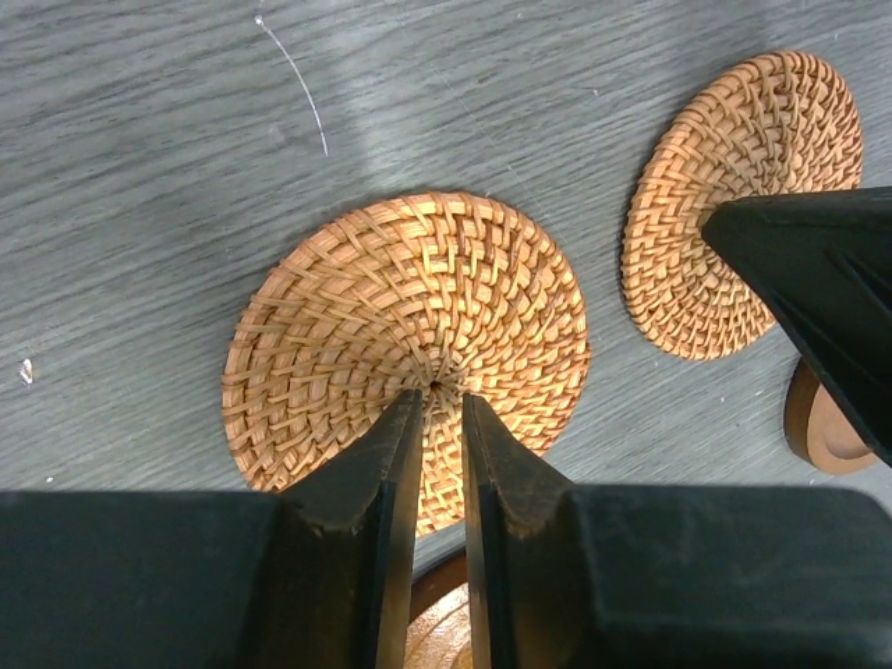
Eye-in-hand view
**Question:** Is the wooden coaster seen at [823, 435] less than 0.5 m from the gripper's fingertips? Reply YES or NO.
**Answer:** YES.

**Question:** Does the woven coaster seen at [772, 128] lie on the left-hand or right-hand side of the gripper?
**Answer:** right

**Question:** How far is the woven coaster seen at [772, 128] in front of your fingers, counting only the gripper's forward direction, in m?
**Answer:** 0.069

